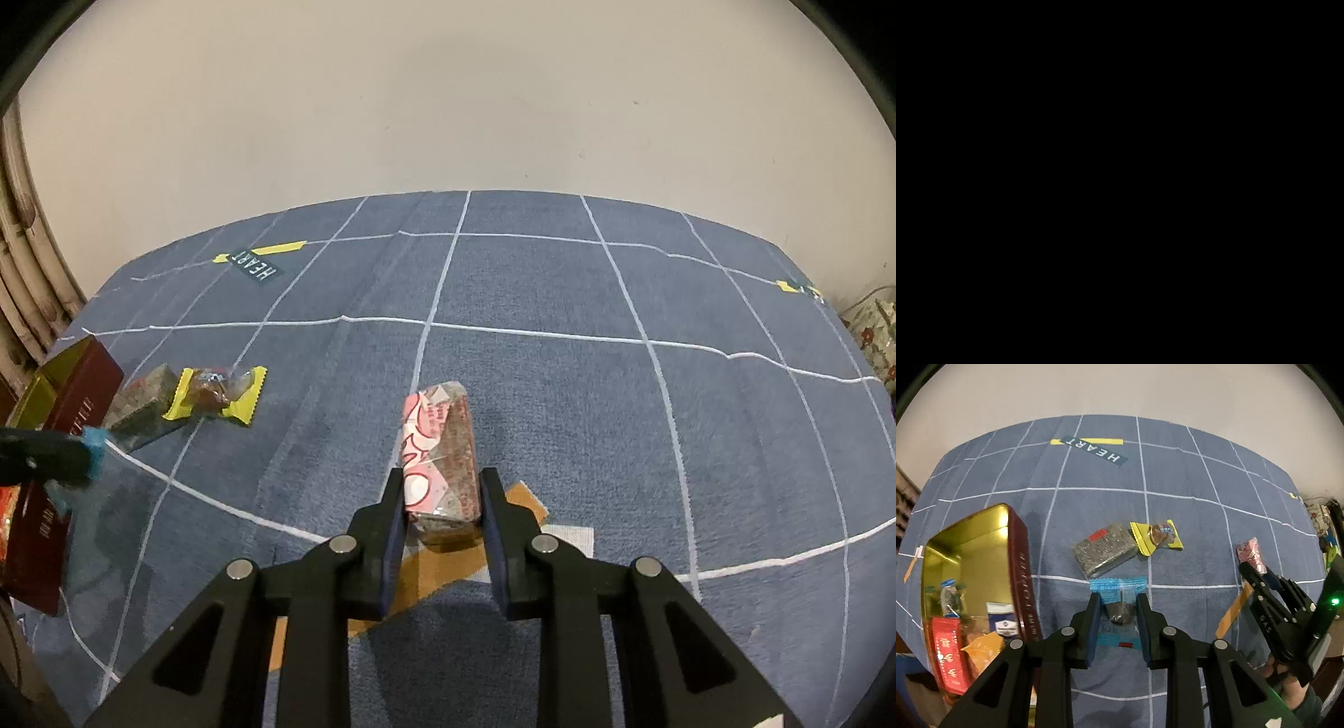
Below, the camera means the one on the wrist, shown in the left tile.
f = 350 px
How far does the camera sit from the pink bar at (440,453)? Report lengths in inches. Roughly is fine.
Somewhere near 4 in.
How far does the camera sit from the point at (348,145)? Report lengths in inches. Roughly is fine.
Somewhere near 13 in.
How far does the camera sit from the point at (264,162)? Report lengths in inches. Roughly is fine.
Somewhere near 14 in.
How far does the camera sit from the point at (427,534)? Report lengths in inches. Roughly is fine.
Somewhere near 4 in.
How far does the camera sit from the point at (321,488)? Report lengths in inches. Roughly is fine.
Somewhere near 5 in.
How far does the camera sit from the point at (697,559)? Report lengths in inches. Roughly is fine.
Somewhere near 4 in.
